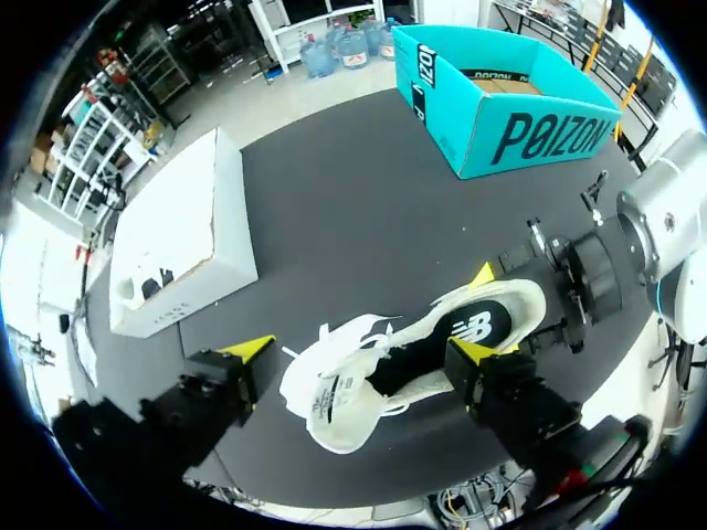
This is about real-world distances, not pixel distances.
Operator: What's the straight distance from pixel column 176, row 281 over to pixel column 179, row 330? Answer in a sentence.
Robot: The 3D distance between pixel column 176, row 281 and pixel column 179, row 330 comes to 17.3 centimeters.
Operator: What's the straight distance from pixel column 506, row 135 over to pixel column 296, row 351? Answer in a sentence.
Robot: The 3D distance between pixel column 506, row 135 and pixel column 296, row 351 comes to 39.9 centimeters.
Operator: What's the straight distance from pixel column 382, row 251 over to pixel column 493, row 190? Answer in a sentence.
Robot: The 3D distance between pixel column 382, row 251 and pixel column 493, row 190 comes to 19.8 centimeters.
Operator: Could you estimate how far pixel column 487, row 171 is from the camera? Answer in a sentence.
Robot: Seen from the camera, pixel column 487, row 171 lies at a depth of 30.1 centimeters.
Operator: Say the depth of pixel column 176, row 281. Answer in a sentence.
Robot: The estimated depth of pixel column 176, row 281 from the camera is 23.3 centimeters.
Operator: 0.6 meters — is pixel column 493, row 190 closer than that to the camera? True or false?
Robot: true
